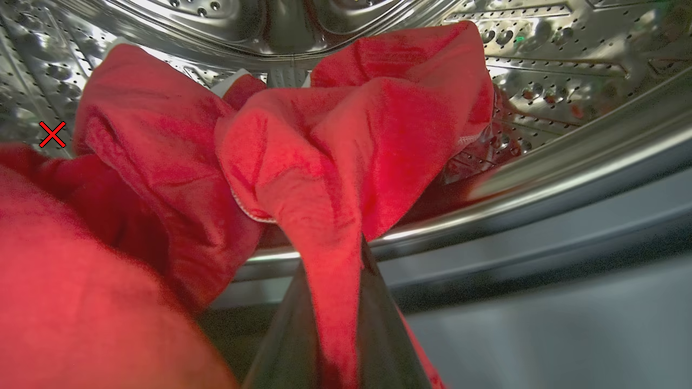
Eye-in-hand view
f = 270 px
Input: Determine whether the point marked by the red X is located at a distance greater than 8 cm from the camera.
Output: Yes
